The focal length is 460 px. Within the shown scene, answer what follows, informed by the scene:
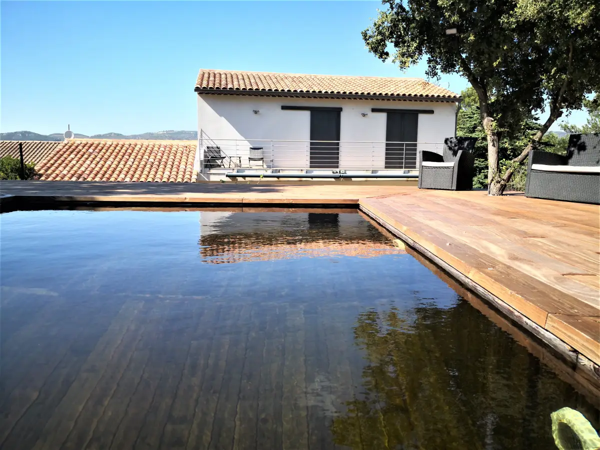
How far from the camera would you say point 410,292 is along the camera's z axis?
8.41 ft

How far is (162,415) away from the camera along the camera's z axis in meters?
1.37

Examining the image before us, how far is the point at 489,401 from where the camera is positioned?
4.75 ft

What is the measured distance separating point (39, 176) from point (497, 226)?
1216 centimetres

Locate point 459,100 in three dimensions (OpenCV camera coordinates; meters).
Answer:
(4.71, -3.68, 13.69)

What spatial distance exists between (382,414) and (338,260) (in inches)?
74.7

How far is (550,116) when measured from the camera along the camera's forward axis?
6.40 metres

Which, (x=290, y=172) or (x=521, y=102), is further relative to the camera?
(x=290, y=172)

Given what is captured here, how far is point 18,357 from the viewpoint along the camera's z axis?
5.72 feet

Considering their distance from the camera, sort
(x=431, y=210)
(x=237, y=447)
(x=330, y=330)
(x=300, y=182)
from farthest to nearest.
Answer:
(x=300, y=182), (x=431, y=210), (x=330, y=330), (x=237, y=447)

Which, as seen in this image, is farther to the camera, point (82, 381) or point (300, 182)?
point (300, 182)

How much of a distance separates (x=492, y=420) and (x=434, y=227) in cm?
245

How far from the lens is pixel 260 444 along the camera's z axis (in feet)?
4.07

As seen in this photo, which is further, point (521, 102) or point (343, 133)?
point (343, 133)

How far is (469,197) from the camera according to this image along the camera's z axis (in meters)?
6.38

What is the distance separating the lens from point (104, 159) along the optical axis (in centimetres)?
1387

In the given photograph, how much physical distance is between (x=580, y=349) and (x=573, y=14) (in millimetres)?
5099

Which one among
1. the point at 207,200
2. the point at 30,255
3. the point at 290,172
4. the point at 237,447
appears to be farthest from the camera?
the point at 290,172

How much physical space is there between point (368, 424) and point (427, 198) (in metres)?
5.16

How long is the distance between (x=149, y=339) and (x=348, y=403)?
907 millimetres

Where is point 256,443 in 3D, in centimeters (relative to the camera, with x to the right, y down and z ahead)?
(-12, 58, 124)

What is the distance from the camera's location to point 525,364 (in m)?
1.69

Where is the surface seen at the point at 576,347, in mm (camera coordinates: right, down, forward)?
(927, 410, 1559)
